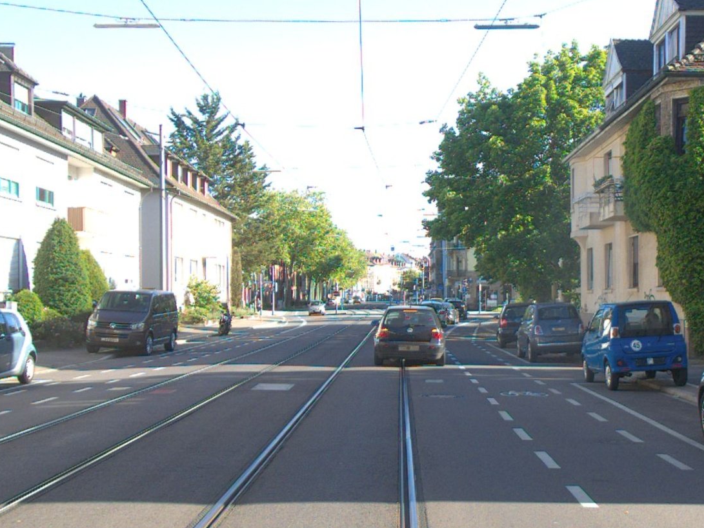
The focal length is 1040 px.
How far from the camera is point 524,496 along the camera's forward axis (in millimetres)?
8069

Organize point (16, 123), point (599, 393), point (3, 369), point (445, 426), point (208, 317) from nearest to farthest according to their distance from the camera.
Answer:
point (445, 426) → point (599, 393) → point (3, 369) → point (16, 123) → point (208, 317)

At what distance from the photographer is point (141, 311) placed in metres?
32.9

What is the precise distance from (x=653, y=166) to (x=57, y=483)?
20148 mm

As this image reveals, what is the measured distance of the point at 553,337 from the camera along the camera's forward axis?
26878 millimetres

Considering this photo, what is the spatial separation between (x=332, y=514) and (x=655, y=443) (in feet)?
17.1

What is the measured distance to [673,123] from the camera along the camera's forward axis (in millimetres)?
26443

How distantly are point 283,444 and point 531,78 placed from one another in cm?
3543

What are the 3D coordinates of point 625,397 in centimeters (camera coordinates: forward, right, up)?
(1678, 449, -209)

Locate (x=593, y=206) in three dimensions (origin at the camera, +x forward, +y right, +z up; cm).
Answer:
(3466, 815, 185)

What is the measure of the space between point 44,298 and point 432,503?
30.2m

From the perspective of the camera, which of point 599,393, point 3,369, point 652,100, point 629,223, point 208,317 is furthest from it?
point 208,317

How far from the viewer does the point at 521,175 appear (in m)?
48.0

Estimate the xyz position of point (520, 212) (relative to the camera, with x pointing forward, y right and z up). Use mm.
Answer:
(43534, 7089, 2086)

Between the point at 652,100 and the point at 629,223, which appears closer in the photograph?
the point at 652,100

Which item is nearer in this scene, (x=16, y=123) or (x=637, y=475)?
(x=637, y=475)

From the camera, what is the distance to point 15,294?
36.3 m

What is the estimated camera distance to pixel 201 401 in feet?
53.0

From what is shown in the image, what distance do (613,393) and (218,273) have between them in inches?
2382

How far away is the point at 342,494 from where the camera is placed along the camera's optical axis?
27.3 feet

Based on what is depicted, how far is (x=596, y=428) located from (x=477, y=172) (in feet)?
122

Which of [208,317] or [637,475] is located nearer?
[637,475]

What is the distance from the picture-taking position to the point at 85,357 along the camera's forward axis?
105 feet
